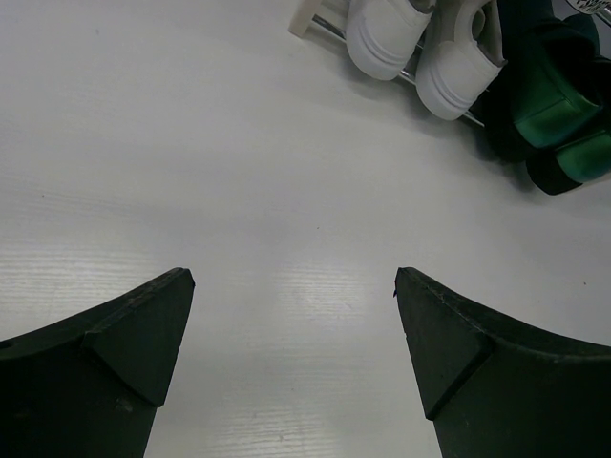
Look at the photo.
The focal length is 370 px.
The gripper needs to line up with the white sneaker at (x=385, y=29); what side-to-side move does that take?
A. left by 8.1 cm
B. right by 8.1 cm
B.

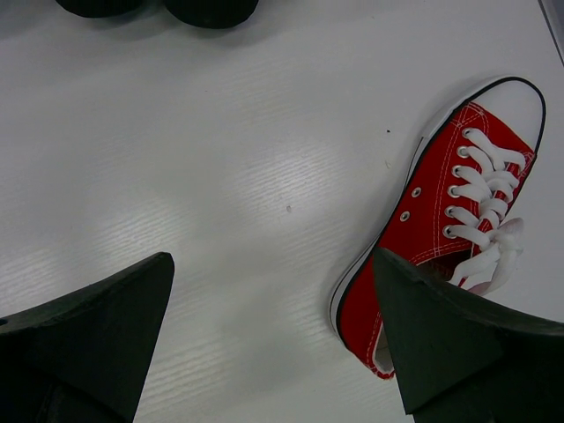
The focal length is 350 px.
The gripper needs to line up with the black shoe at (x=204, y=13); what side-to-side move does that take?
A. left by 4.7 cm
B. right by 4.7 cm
A.

